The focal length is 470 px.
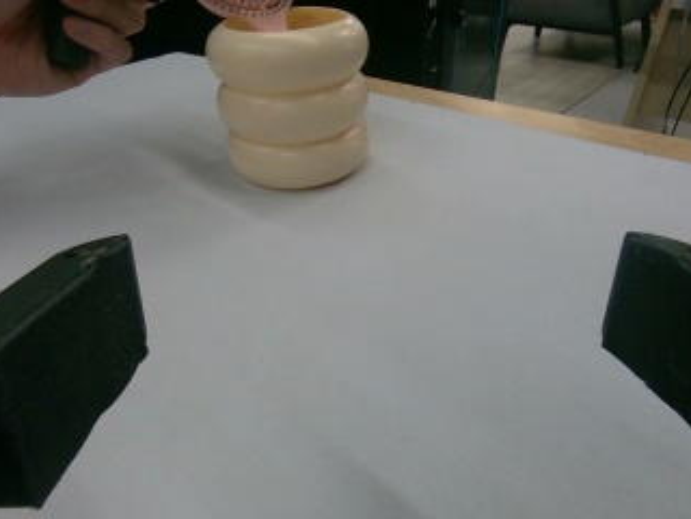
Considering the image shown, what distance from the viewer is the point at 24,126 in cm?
44.3

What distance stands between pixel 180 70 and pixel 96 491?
0.546 metres

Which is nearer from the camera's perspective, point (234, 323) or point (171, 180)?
point (234, 323)

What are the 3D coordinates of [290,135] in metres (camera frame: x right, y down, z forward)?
(-0.034, -0.077, 0.290)

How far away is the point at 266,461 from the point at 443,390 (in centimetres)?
7.2

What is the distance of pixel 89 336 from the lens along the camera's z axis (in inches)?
2.93

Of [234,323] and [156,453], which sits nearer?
[156,453]

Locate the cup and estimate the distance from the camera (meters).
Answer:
(296, 111), 0.283 meters

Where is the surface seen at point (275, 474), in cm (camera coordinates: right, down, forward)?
(-2.4, 7.3, 15.8)

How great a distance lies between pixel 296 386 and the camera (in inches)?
7.38

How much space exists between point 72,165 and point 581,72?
3102mm

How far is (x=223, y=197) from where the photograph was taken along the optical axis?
0.315 metres

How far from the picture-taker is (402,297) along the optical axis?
22.7cm

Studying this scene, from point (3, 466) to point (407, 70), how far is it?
1.645m

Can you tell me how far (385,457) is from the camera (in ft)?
0.532

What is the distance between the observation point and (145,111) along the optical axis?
0.465 meters

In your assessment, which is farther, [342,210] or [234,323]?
[342,210]

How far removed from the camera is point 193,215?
0.978ft
